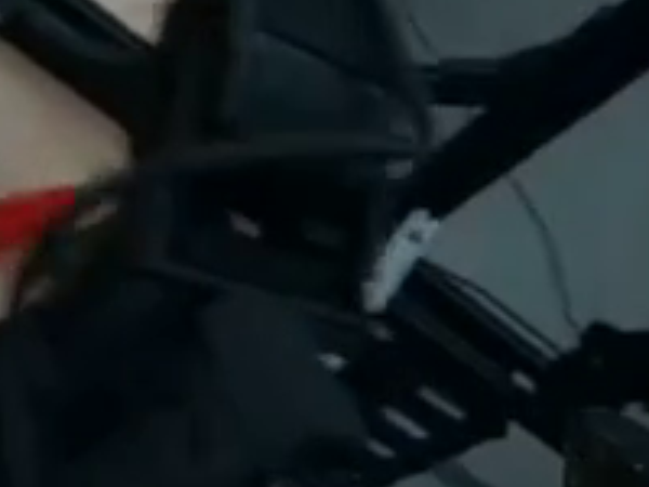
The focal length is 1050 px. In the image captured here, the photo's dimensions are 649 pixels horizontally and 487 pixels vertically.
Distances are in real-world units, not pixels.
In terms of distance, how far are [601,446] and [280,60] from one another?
0.223 metres

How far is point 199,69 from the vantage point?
0.305m

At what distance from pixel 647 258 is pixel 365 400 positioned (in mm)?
2588

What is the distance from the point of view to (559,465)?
242.4 centimetres

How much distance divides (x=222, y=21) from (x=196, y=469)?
12.9 cm

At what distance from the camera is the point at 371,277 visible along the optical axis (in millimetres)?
336

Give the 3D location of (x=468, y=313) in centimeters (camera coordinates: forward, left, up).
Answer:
(90.4, -12.3, -6.0)

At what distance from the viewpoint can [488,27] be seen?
336.6 cm

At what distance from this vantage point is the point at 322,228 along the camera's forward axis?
0.324 m

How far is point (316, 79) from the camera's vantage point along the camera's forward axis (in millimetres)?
310

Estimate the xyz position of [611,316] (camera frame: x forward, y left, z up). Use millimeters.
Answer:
(2963, -800, -206)

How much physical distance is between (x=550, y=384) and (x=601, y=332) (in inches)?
3.21

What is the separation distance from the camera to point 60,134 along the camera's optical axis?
72.2 centimetres

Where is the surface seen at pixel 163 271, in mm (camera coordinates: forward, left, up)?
(288, 44, -8)

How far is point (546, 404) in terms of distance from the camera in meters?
0.900

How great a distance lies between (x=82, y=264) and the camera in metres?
0.335
